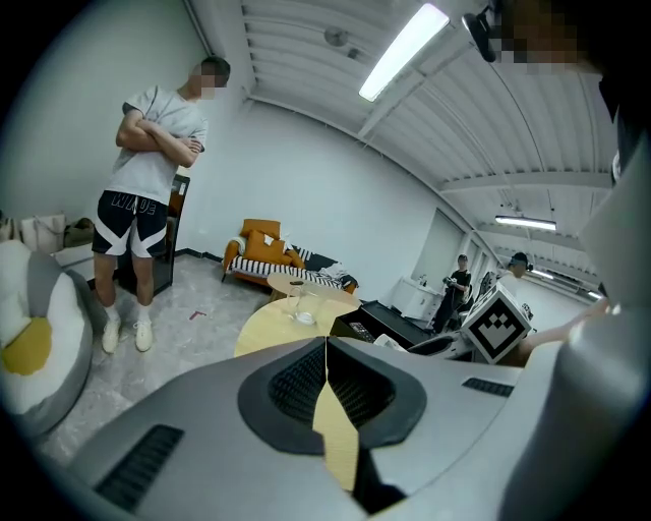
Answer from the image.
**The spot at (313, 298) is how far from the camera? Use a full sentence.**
By my estimate, the spot at (313, 298) is 0.40m from the camera.

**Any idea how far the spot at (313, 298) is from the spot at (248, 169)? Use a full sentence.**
Going straight from the spot at (313, 298) to the spot at (248, 169) covers 2.47m.

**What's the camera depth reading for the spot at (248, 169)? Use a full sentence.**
The z-distance from the camera to the spot at (248, 169) is 1.99m.

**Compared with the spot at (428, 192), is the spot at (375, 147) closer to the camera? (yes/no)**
Yes

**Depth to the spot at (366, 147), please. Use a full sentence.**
Along the camera's viewing axis, the spot at (366, 147) is 2.26m out.

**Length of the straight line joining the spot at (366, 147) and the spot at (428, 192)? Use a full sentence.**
A straight line from the spot at (366, 147) to the spot at (428, 192) would be 1.60m long.

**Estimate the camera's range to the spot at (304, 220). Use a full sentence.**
The distance between the lens and the spot at (304, 220) is 2.37m.

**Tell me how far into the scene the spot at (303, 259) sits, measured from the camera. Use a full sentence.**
From where the picture was taken, the spot at (303, 259) is about 2.39m away.

